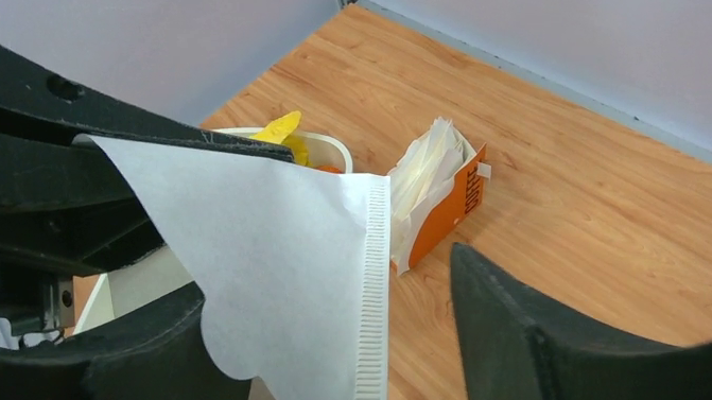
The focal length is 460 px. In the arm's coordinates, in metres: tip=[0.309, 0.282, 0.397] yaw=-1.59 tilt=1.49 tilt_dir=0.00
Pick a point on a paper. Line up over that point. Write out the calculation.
Paper: at (275, 226)
Going straight down, the gripper lands at: (341, 251)
Error right in the image ≈ -0.014 m
Error up in the image ≈ -0.002 m
Image right, in the arm's axes = (cos(yaw), sin(yaw)) = (cos(-1.59), sin(-1.59)) = (-0.019, -1.000)
Image up, in the arm's axes = (-sin(yaw), cos(yaw)) = (1.000, -0.019)
Move = error right × image right + error up × image up = -0.014 × (-0.019, -1.000) + (-0.002) × (1.000, -0.019) = (-0.002, 0.014) m
New position = tip + move = (0.309, 0.282) + (-0.002, 0.014) = (0.307, 0.296) m
Distance to move = √((-0.002)² + 0.014²) = 0.014 m
Lined up before the move (within 0.02 m)? 0.014 < 0.02, so yes
